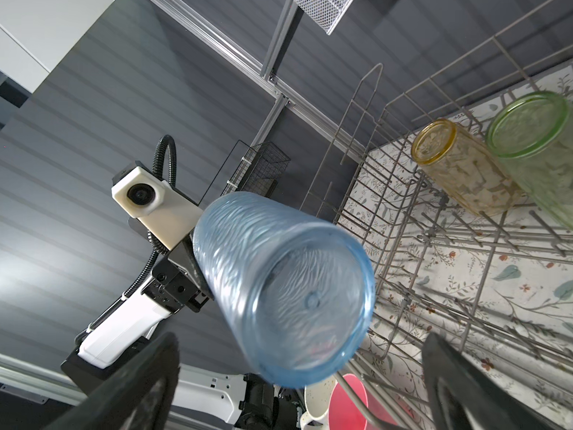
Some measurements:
Is the dish rack at pixel (540, 298)'s pixel x-coordinate less than half the image width? No.
Turned upside down by a half turn, would the image show the dish rack at pixel (540, 298) in its right half? No.
